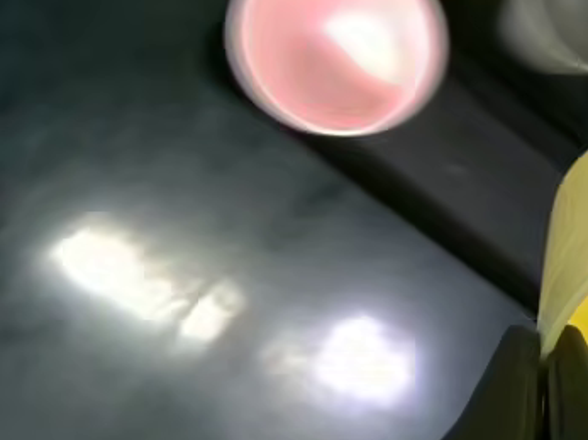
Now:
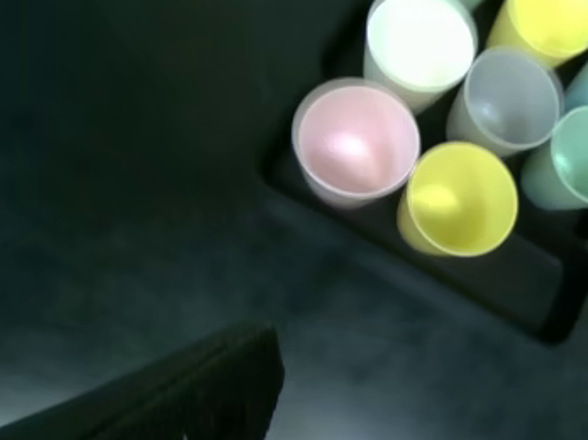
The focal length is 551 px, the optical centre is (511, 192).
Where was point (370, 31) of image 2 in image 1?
out of view
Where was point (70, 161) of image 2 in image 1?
out of view
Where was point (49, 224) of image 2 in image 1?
out of view
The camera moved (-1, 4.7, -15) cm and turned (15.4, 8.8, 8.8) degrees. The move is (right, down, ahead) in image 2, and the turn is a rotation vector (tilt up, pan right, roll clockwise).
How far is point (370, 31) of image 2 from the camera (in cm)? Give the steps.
Match in image 1: out of view, so can't triangulate
Estimated depth ≈ 39.0 cm
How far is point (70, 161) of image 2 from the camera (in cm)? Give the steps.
Match in image 1: out of view, so can't triangulate
Estimated depth ≈ 36.7 cm
